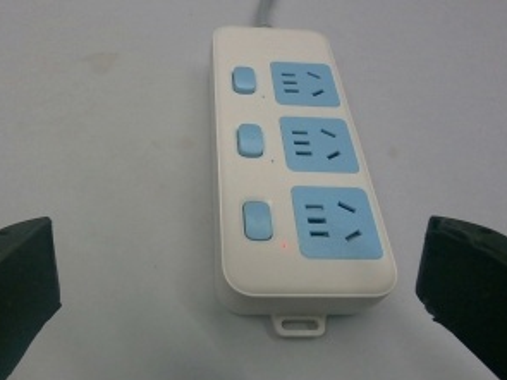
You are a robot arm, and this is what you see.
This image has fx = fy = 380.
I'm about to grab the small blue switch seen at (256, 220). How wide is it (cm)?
1.1 cm

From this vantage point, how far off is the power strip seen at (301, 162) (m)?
0.171 m

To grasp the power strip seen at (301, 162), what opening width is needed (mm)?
69 mm

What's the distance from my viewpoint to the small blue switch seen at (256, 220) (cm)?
15.3 cm

